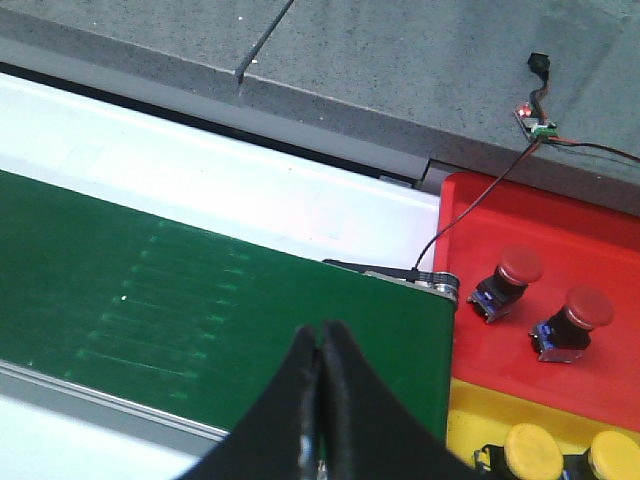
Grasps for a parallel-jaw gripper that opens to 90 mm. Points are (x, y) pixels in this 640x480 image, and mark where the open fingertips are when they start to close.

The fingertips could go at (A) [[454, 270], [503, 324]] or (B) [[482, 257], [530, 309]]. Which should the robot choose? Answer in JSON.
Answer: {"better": "B", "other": "misses"}

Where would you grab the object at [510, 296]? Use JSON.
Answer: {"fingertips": [[479, 262], [538, 301]]}

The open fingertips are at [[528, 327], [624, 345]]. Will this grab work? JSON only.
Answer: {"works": true}

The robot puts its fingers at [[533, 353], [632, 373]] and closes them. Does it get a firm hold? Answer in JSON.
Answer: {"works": false, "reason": "misses"}

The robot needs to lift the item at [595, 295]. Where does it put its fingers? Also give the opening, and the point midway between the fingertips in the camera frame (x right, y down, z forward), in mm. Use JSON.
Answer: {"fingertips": [[530, 320], [615, 326]], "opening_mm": 76, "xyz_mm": [219, 81, 423]}

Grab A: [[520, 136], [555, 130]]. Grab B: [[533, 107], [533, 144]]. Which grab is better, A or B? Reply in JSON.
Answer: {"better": "A", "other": "finger_hits_object"}

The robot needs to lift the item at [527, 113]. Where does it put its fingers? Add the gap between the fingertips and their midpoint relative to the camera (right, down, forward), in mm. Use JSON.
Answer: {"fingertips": [[501, 120], [565, 131]], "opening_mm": 69, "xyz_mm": [228, -108, 522]}

